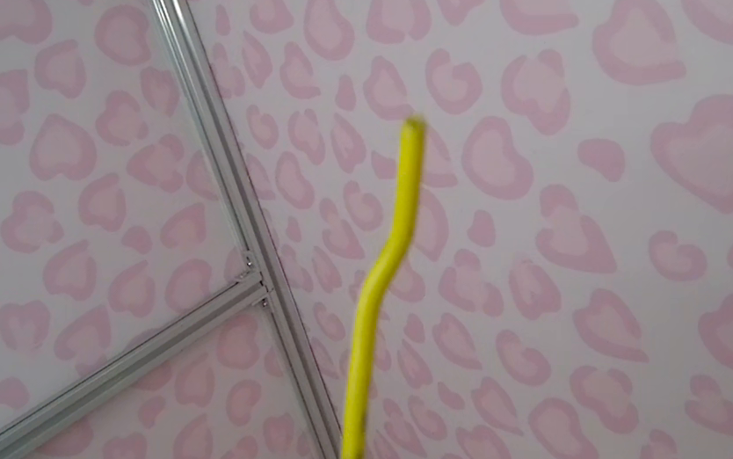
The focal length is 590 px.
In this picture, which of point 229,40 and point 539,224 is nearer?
point 539,224

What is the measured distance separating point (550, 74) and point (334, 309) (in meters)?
0.44

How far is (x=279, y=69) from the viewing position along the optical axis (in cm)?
67.6

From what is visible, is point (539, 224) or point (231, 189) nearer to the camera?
point (539, 224)

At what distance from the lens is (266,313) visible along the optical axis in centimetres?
85.9

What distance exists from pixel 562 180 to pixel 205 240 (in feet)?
1.62

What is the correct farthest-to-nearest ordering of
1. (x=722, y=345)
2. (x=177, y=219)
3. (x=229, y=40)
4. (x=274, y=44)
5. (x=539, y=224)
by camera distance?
1. (x=177, y=219)
2. (x=229, y=40)
3. (x=274, y=44)
4. (x=539, y=224)
5. (x=722, y=345)

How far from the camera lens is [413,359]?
2.353 feet

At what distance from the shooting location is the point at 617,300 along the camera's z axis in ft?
1.63

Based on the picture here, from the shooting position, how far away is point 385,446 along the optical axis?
0.84 meters

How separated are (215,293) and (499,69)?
497mm

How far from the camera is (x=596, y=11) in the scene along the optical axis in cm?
41.5

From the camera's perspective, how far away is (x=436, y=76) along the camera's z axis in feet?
1.75

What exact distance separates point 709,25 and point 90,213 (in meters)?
0.65

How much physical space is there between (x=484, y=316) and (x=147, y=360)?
0.40 metres

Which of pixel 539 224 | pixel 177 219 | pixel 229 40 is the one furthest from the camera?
pixel 177 219

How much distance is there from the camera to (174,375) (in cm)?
77.7

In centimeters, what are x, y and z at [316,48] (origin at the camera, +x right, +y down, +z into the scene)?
(-5.3, -18.3, 62.1)

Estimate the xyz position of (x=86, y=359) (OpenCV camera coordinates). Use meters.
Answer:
(-0.330, 0.140, 0.705)

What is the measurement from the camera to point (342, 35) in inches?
23.25

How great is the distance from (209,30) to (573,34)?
1.571 feet

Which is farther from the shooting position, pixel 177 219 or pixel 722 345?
pixel 177 219

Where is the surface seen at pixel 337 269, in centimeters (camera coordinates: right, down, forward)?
(-3.6, 4.5, 75.6)
